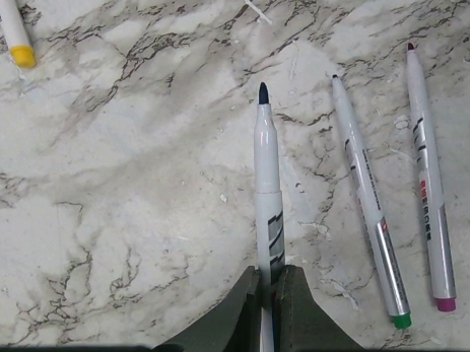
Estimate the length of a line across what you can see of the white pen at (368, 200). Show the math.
Actual size: about 12.9 cm
Edge pixels: (335, 75), (403, 328)
Size in the image = sqrt((403 - 335)^2 + (328 - 75)^2) = 262 px
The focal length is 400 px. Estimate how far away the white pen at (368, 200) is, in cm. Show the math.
Distance from the camera = focal length * actual size / size in the image = 400 * 12.9 / 262 = 19.7 cm
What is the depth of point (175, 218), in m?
0.212
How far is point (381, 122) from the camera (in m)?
0.199
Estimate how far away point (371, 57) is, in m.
0.197
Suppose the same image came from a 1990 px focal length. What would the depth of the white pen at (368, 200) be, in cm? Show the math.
Distance from the camera = focal length * actual size / size in the image = 1990 * 12.9 / 262 = 98.0 cm
